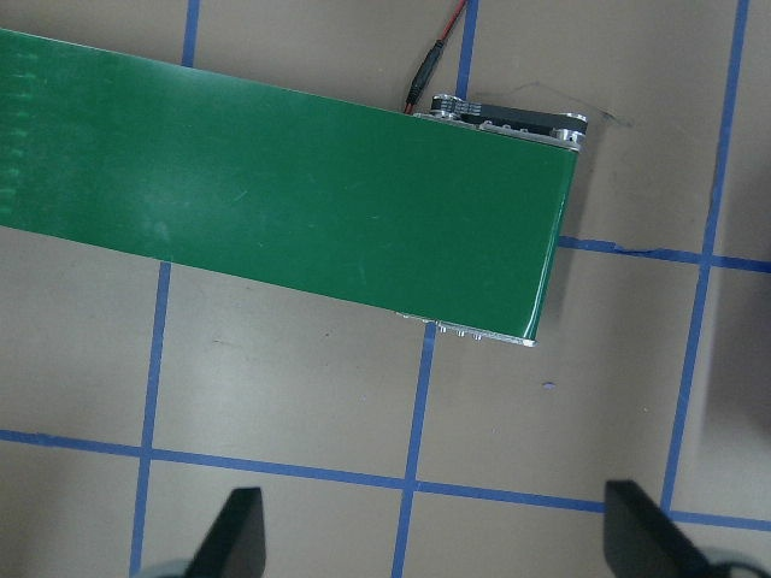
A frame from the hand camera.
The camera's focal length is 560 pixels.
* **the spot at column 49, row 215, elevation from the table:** 0.072 meters.
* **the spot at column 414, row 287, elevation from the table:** 0.072 meters.
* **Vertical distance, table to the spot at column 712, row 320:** 0.000 meters.
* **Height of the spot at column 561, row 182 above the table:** 0.072 meters.
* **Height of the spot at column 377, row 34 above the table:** 0.000 meters.
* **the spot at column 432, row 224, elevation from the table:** 0.071 meters.
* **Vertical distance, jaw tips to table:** 0.347 meters.
